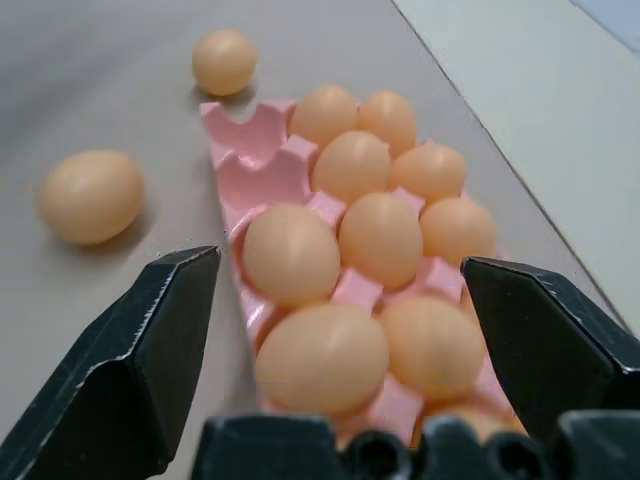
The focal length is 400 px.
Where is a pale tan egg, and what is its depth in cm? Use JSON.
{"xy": [92, 195], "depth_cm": 16.8}
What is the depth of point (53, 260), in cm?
17.8
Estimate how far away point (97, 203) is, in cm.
16.9
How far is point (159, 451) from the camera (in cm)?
6.6
